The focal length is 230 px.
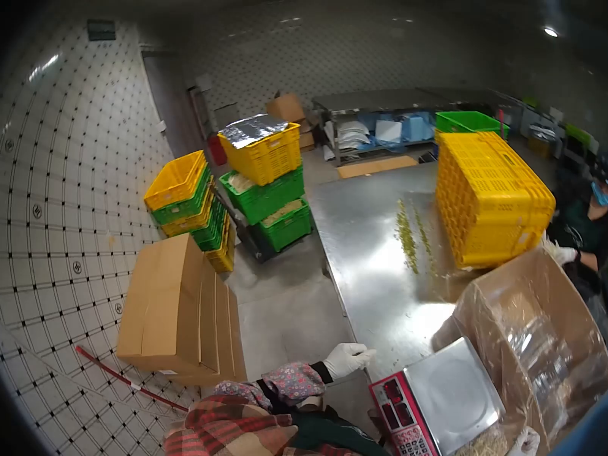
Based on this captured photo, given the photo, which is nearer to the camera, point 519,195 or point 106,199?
point 519,195

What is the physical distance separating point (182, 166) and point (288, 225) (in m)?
1.078

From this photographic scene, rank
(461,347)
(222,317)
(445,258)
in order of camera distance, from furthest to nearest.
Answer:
(222,317) > (445,258) > (461,347)

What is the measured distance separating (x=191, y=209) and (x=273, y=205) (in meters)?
0.618

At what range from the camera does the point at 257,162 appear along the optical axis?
137.1 centimetres

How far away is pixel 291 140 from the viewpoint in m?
1.450

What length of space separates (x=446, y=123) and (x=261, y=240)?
1723 millimetres

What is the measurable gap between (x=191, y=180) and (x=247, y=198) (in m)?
0.440

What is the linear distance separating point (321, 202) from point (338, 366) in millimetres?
899

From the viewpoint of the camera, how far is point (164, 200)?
1.433 meters

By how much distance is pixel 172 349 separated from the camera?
739mm

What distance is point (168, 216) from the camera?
59.45 inches

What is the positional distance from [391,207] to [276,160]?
2.562ft

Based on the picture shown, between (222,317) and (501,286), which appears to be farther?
(222,317)

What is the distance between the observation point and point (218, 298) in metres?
1.416

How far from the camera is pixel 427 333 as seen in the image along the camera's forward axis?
62.9 centimetres

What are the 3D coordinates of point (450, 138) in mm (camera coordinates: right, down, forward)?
(643, -400, 835)

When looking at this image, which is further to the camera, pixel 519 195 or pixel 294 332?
pixel 294 332

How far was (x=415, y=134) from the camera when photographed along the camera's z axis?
9.996 ft

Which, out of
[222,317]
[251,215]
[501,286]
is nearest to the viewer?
[501,286]

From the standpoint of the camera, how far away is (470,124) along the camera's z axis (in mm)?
1435

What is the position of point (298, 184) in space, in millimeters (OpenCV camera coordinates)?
(-43, -342, 1813)

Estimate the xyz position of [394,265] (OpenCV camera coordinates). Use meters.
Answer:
(0.352, 0.146, 0.855)
